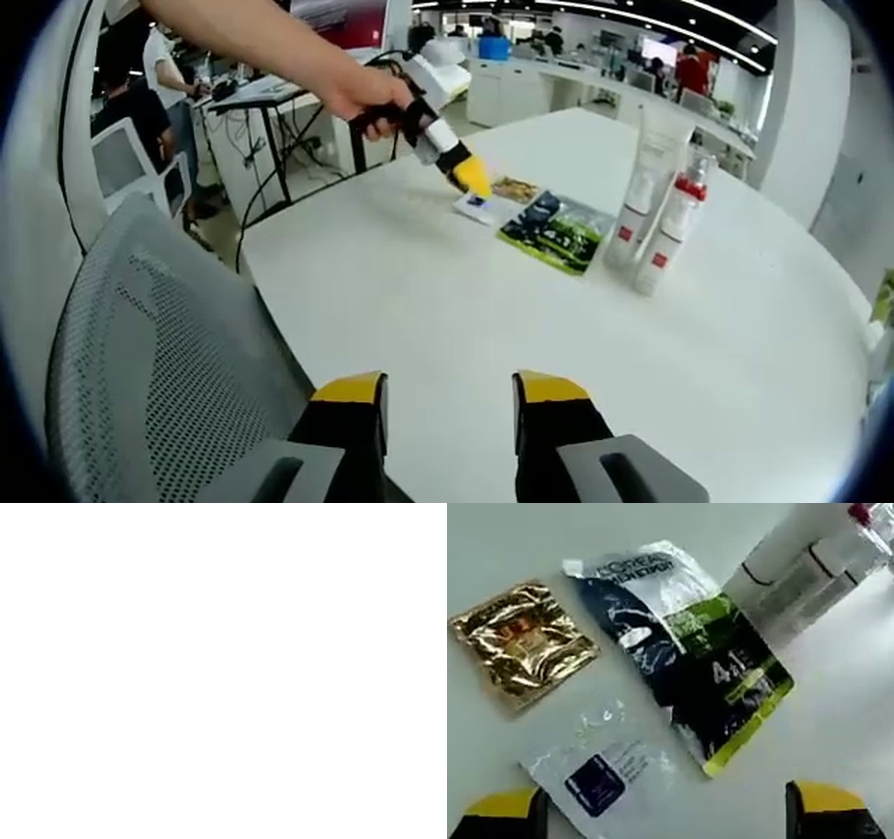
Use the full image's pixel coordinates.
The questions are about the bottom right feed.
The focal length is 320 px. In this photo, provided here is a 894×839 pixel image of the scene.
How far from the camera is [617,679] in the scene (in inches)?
6.47

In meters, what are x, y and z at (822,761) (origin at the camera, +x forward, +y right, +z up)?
(0.210, 0.112, -0.069)

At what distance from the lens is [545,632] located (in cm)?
15.7

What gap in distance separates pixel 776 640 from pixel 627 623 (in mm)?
131

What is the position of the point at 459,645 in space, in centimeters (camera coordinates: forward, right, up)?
(12.8, -10.1, 1.1)

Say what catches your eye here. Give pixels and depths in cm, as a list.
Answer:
- gold foil packet (522, 643): 14.7 cm
- dark blue label (605, 778): 13.4 cm

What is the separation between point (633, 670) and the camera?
17.3cm

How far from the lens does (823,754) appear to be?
0.215 meters

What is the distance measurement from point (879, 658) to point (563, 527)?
16.35 inches

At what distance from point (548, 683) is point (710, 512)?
0.272 m

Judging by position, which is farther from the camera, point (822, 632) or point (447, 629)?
point (822, 632)

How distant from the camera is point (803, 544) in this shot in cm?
18.7

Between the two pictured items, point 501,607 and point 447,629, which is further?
point 501,607

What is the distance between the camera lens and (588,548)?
200 millimetres

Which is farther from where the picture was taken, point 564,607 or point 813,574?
point 813,574

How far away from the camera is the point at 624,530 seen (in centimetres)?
22.8

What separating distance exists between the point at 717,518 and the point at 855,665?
22.6 cm

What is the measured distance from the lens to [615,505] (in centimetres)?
24.0
